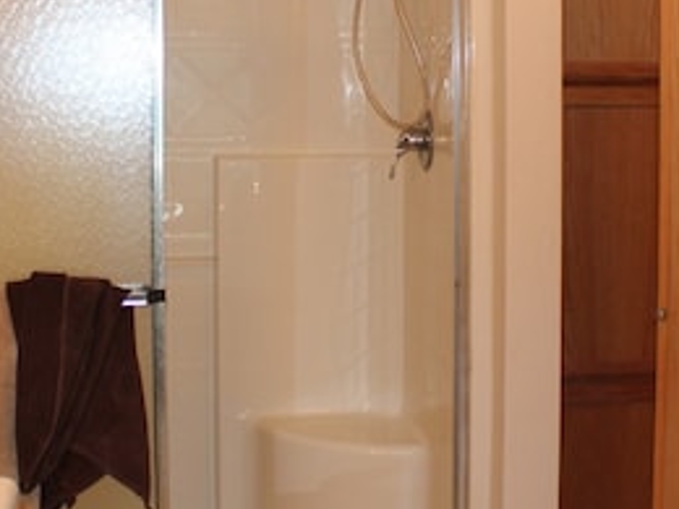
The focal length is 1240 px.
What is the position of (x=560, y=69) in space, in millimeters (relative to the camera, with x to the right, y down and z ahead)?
(458, -386, 2551)

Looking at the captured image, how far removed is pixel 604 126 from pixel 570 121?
3.4 inches

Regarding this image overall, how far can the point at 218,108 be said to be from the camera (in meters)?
3.33

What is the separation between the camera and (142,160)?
2618 mm

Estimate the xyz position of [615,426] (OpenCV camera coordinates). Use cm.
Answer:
(67, 42, 303)

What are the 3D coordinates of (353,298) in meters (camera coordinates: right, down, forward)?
(0.04, 0.12, 3.43)

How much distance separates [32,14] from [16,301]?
602mm

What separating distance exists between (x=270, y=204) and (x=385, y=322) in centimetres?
46

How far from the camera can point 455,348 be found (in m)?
2.76

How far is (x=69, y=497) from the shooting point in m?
2.63

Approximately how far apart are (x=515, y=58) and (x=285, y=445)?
1.20 m

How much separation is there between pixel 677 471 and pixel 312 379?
122 centimetres

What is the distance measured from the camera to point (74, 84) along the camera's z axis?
2606mm

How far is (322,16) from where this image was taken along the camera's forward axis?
3.34 metres

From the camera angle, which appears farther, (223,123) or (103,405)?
(223,123)

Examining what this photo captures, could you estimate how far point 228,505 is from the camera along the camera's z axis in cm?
337

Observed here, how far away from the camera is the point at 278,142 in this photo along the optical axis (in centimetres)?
336

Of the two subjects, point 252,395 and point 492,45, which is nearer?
point 492,45

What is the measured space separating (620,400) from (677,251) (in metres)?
0.71

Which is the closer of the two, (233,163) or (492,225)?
(492,225)

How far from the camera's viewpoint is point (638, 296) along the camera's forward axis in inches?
119
